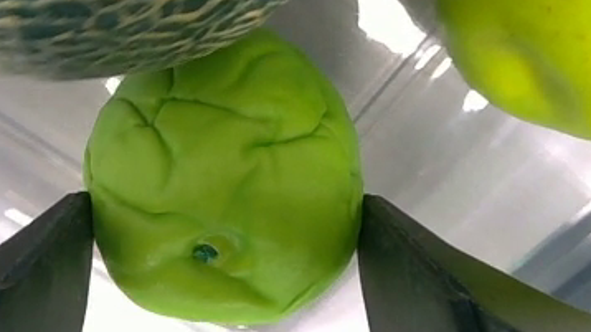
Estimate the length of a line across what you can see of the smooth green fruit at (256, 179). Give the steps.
Physical span ≈ 5.8 cm
Opposite edges: (96, 236), (356, 144)
Span in pixels = √((356 - 96)² + (236 - 144)²) = 276 px
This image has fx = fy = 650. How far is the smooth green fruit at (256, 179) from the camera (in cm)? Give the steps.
Distance from the camera = focal length · physical span / span in pixels = 650 · 5.8 / 276 = 13.7 cm
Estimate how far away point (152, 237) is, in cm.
12.8
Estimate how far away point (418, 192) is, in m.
0.21
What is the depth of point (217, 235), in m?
0.13
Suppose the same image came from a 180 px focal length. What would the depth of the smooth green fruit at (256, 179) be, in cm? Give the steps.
Distance from the camera = focal length · physical span / span in pixels = 180 · 5.8 / 276 = 3.8 cm
